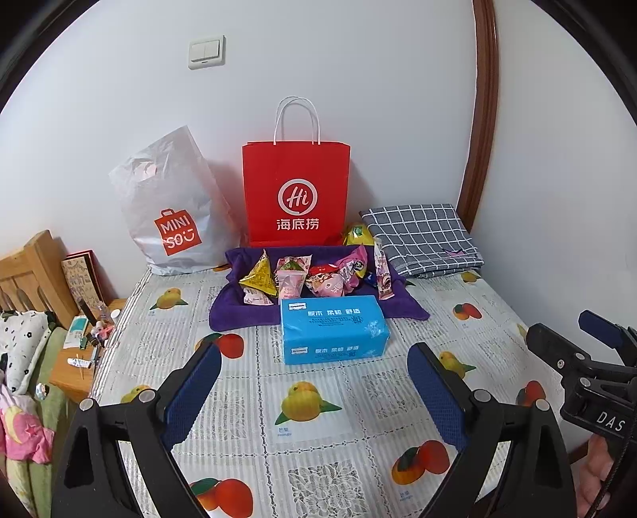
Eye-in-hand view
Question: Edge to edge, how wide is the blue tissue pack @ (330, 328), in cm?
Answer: Somewhere near 9.6 cm.

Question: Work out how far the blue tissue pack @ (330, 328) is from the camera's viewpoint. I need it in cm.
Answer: Close to 33.3 cm.

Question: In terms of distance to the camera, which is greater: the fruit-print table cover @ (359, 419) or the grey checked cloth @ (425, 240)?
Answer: That would be the grey checked cloth.

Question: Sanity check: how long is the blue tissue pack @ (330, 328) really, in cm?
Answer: Looks like 14.9 cm.

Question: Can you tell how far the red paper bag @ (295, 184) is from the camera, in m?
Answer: Approximately 0.485 m.

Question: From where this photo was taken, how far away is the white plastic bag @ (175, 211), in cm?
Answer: The depth is 42.4 cm.

